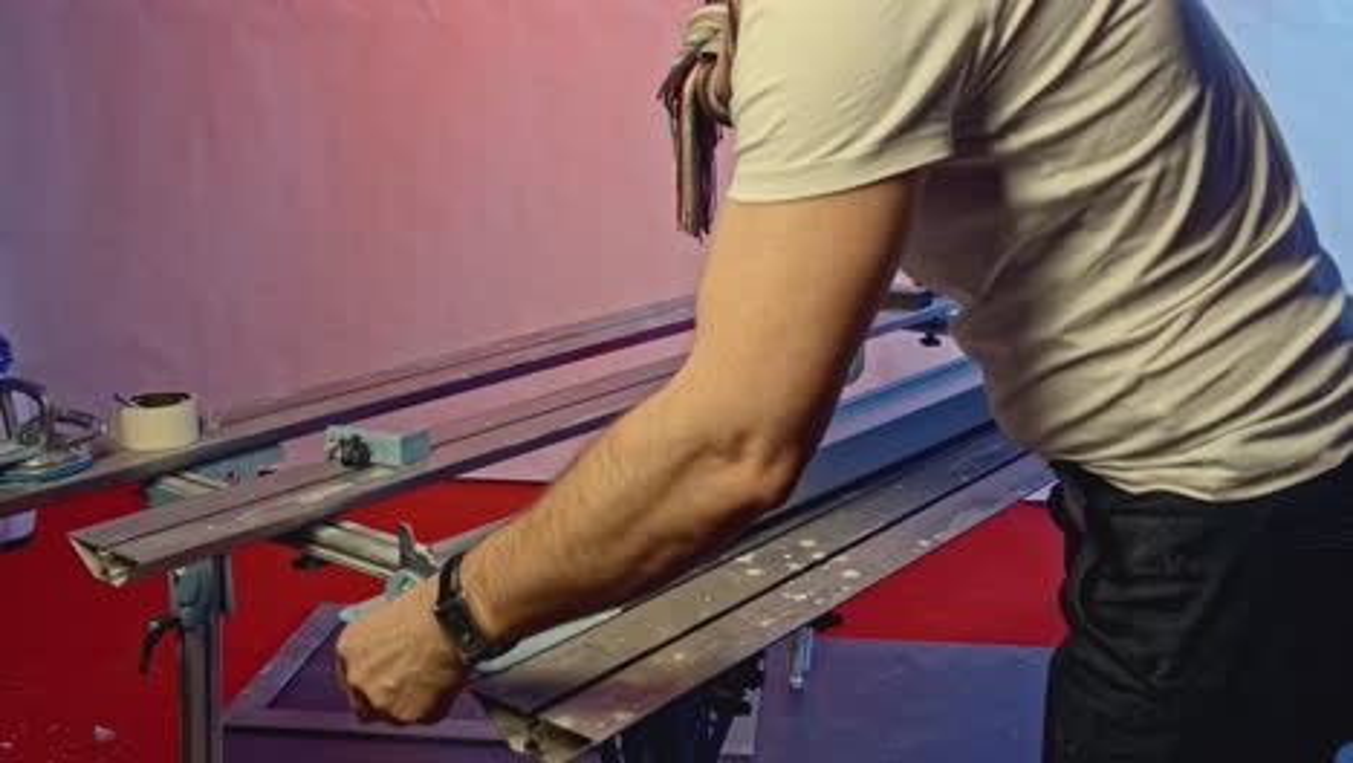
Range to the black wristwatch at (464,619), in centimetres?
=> Estimated at 158.8 cm.
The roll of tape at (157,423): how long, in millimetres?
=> It's about 91 mm long.
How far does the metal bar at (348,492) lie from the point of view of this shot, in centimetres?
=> 206.2 cm, roughly.
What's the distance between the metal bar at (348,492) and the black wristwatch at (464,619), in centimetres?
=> Around 51.0 cm, point to point.
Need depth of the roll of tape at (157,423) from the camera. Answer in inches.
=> 87.1 in, roughly.
